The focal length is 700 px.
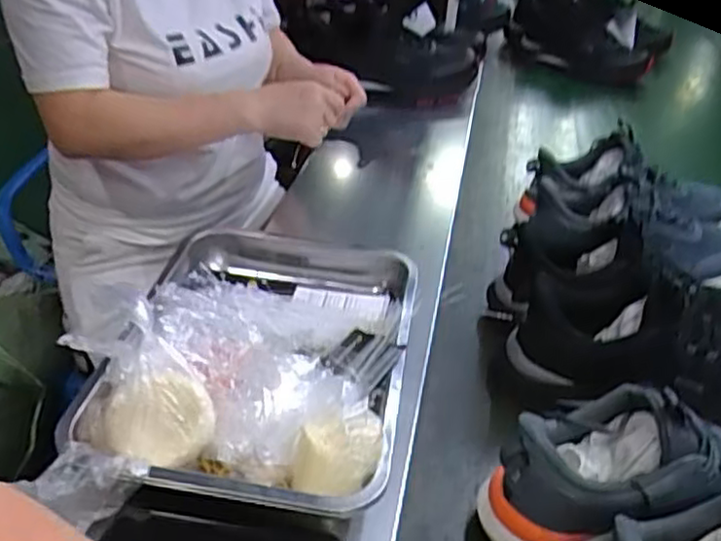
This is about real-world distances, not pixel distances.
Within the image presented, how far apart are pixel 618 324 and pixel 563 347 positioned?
0.180ft

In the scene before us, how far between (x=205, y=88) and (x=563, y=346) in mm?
488

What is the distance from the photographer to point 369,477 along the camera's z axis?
0.525 meters

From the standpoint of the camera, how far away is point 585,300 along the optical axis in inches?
27.09

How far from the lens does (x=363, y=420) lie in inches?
21.02

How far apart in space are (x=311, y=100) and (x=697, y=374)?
48.8 centimetres

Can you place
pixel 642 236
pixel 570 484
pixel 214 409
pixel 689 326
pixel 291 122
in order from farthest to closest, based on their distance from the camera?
pixel 291 122 → pixel 642 236 → pixel 689 326 → pixel 214 409 → pixel 570 484

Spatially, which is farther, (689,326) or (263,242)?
(263,242)

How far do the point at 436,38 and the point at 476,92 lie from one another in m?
0.116

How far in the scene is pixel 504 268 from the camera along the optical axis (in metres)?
0.790

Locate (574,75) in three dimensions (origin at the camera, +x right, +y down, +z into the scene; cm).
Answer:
(39.3, -35.8, 128.7)

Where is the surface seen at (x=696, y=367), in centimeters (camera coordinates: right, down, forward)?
(30.4, 8.8, 63.5)

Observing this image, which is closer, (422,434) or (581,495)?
(581,495)

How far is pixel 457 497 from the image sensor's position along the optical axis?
0.613 metres

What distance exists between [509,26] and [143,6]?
2.325 ft

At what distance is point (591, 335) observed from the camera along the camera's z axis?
2.182 ft

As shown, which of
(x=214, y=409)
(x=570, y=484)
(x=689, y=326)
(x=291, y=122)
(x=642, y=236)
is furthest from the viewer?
(x=291, y=122)

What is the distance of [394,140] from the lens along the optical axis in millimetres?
1318

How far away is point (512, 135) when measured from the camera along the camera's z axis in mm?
1171

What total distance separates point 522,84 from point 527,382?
2.679ft

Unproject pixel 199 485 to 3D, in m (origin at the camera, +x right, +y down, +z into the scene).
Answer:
(-0.119, 0.159, 0.523)

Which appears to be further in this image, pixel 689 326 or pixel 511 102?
pixel 511 102

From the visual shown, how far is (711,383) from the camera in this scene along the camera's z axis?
0.637 metres
